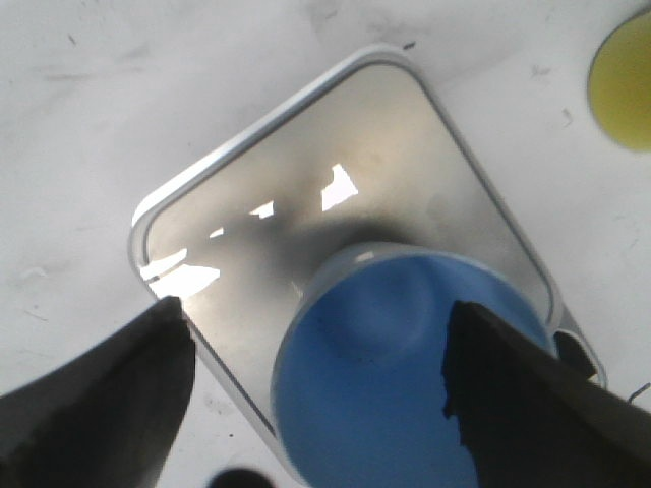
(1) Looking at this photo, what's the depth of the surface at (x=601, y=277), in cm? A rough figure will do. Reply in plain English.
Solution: Looking through the camera, the surface at (x=601, y=277) is about 25 centimetres away.
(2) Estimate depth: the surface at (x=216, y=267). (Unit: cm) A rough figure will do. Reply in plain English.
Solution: From the viewpoint of this photo, the surface at (x=216, y=267) is 20 centimetres away.
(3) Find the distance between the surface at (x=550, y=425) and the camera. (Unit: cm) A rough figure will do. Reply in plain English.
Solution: Seen from the camera, the surface at (x=550, y=425) lies at a depth of 8 centimetres.
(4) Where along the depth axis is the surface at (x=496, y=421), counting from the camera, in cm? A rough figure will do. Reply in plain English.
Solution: The depth of the surface at (x=496, y=421) is 10 centimetres.
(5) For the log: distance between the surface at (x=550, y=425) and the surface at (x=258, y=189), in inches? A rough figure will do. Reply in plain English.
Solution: The surface at (x=258, y=189) lies at a distance from the surface at (x=550, y=425) of about 6 inches.
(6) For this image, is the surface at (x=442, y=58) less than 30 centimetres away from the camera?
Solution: yes
